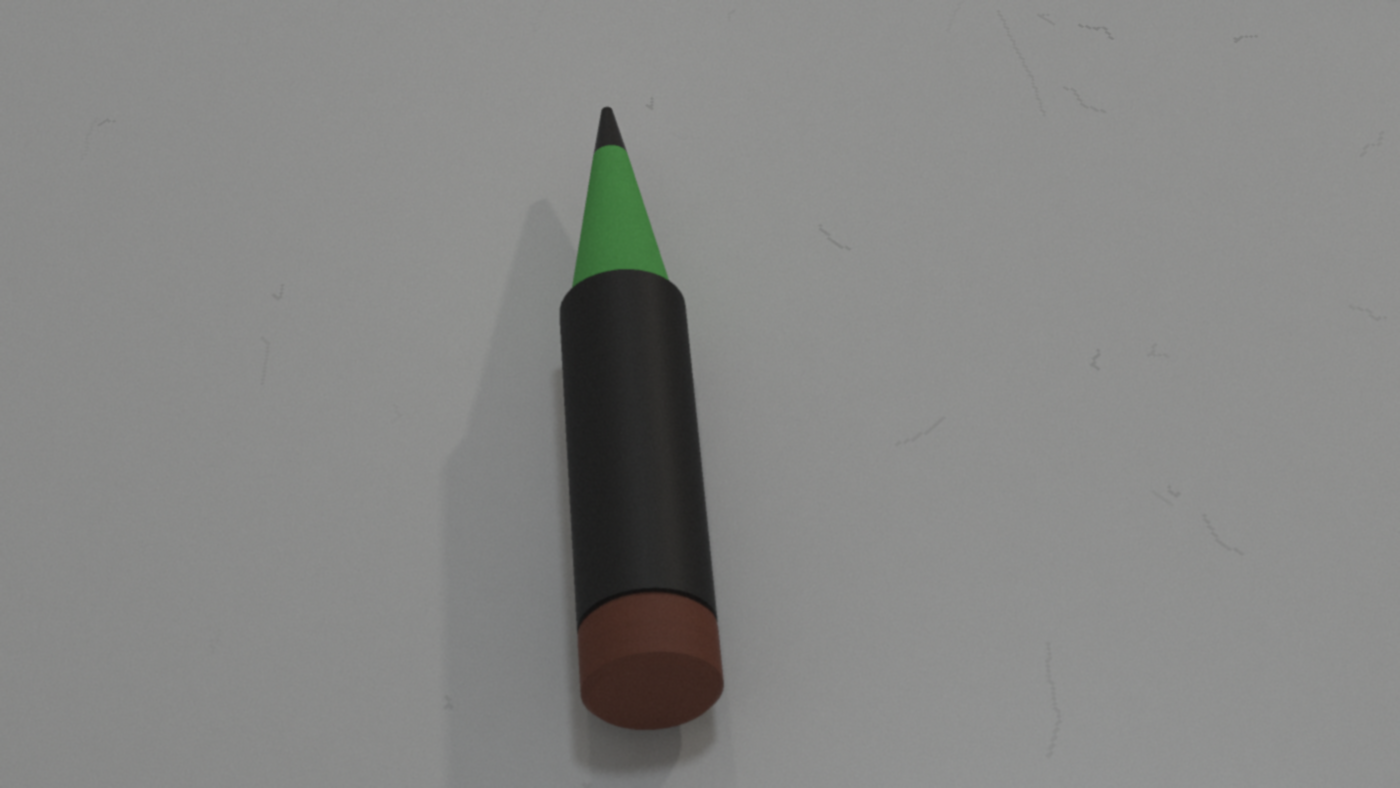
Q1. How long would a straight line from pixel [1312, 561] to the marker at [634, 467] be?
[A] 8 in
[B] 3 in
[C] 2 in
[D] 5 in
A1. B

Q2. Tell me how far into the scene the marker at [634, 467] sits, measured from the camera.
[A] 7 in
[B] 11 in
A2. B

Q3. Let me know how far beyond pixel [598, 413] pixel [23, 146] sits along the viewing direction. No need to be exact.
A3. 2 in

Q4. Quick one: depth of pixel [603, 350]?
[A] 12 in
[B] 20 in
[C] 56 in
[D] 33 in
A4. A

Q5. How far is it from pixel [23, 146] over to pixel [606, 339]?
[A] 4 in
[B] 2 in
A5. A

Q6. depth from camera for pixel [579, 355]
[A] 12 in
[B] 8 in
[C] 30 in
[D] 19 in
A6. A

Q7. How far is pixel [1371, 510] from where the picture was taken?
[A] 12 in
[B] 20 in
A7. A

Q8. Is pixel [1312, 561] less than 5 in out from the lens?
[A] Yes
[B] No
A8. B

